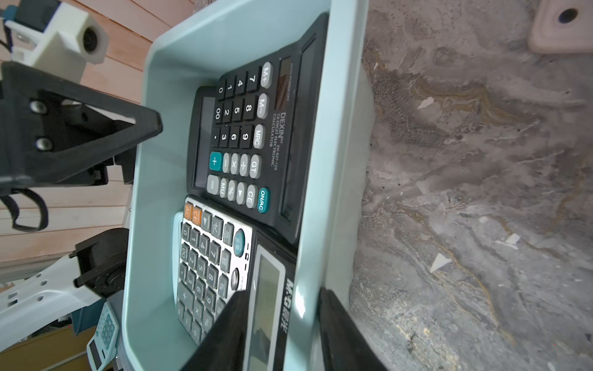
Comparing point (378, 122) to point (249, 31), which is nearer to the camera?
point (249, 31)

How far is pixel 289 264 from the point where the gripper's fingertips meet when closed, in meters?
0.022

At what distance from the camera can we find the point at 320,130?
3.42 inches

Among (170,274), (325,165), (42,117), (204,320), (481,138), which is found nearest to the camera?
(325,165)

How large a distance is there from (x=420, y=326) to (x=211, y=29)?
0.931 feet

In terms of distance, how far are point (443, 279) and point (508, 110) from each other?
13.3 centimetres

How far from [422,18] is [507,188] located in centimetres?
15.4

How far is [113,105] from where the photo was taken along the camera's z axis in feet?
0.439

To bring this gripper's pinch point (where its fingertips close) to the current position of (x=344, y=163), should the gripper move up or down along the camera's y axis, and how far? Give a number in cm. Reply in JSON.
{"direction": "up", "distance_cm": 5.8}

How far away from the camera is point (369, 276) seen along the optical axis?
211 mm

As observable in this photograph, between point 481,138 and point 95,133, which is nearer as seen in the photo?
point 95,133

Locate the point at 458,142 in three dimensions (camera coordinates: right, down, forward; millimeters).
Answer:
(145, -31, 172)

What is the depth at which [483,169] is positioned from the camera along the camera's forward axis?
163mm

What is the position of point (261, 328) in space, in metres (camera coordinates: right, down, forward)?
(-0.014, 0.082, 0.125)

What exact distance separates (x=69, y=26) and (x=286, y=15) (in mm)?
144

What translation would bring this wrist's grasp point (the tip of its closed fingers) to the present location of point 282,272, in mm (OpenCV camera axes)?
(-2, -3, 23)

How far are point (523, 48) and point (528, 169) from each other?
3.26 inches

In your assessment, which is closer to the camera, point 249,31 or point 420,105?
point 249,31

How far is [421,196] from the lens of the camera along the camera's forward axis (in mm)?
186

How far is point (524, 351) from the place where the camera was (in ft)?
0.485

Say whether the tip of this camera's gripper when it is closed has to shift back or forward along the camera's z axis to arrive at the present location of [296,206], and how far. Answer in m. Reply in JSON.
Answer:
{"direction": "forward", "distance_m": 0.027}

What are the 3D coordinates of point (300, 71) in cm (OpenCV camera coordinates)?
(1.0, -6.4, 12.9)

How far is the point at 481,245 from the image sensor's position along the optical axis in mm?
163

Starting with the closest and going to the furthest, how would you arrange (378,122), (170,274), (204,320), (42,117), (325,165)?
1. (325,165)
2. (42,117)
3. (204,320)
4. (378,122)
5. (170,274)

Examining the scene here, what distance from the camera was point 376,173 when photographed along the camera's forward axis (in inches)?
8.24

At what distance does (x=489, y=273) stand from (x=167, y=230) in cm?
29.6

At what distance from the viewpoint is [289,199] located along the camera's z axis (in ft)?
0.422
